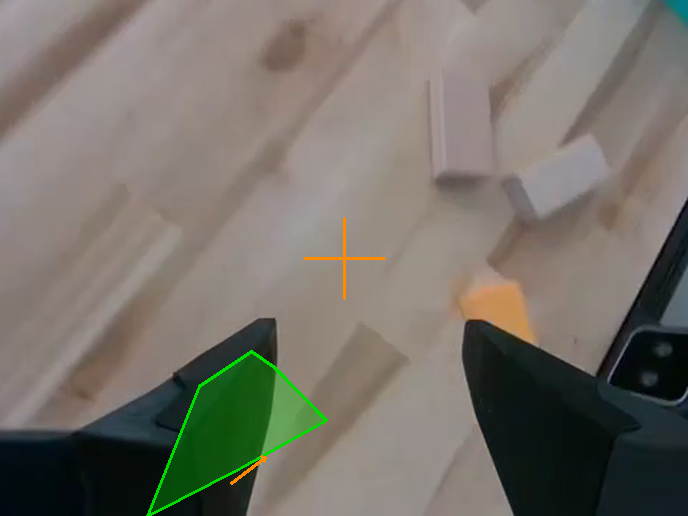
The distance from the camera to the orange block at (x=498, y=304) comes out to 244 mm.
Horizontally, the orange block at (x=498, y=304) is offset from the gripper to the right.
